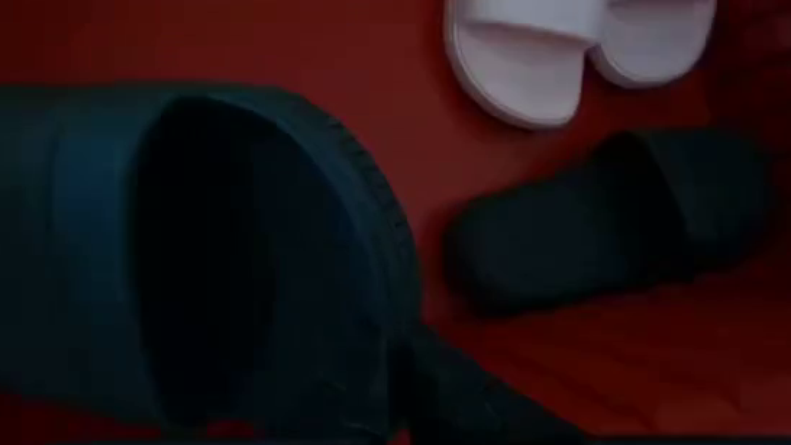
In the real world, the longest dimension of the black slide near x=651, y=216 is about 21.4 centimetres.
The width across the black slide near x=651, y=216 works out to 9.4 centimetres.
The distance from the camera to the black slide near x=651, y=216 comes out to 30.6 centimetres.
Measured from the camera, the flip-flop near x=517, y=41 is 30.2 centimetres away.
